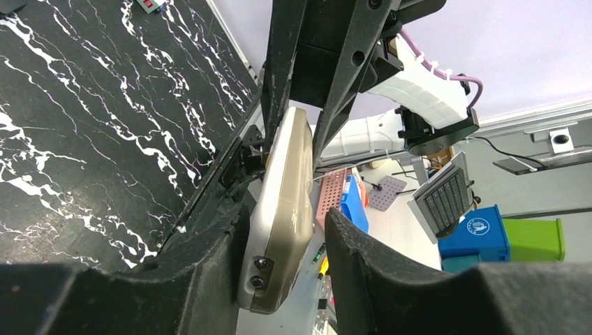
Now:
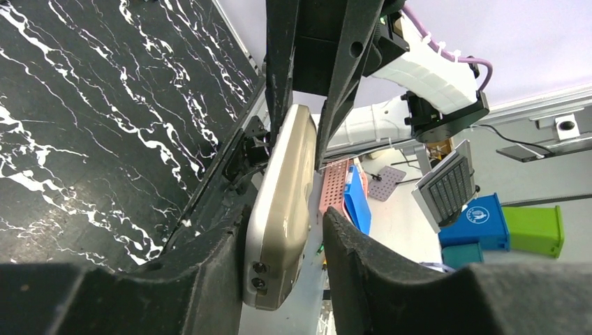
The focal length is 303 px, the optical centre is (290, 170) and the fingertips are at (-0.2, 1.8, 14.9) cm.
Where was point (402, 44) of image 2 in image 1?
[397, 63]
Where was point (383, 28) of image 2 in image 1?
[379, 49]
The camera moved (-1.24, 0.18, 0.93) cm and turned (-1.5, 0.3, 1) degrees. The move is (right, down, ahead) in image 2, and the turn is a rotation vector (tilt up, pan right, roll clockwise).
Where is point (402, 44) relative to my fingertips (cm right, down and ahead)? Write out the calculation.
In image 1: (397, 63)
Lens distortion: small
Corrected for the turn = (397, 63) rotated by (1.5, -0.3, -1) degrees = (394, 52)
Parallax in x = 394 - 402 = -8 px, too small to triangulate
Estimated depth ~ 32.1 cm
Right of the camera ~ 12.0 cm
Down from the camera ~ -13.5 cm
From the fingertips = (right, down, depth) - fingertips = (12.0, -13.5, 32.1) - (-0.2, 1.8, 14.9) = (12.2, -15.3, 17.2) cm
Between the fingers? no
